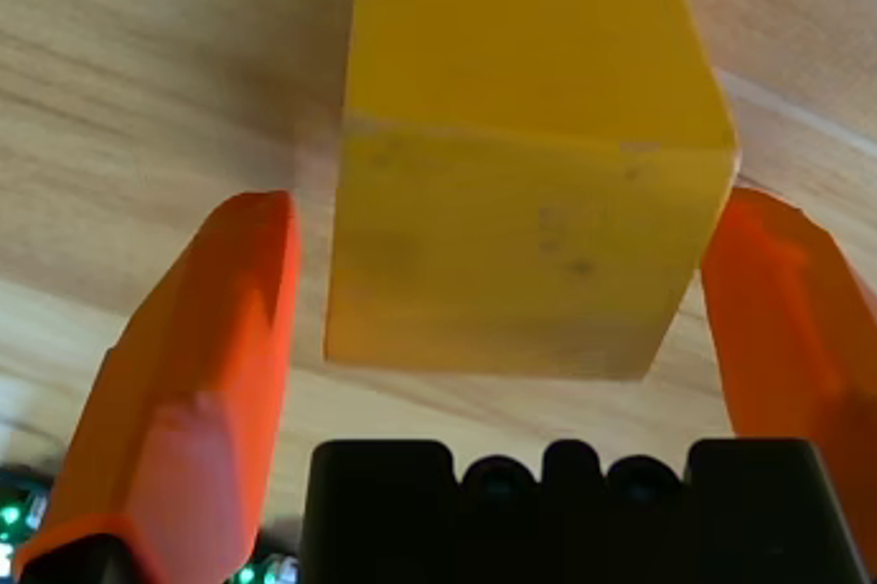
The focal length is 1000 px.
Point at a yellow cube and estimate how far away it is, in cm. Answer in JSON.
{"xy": [545, 153], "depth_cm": 10.0}
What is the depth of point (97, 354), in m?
0.181
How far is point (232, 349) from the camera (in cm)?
10.8
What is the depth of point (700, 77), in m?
0.108
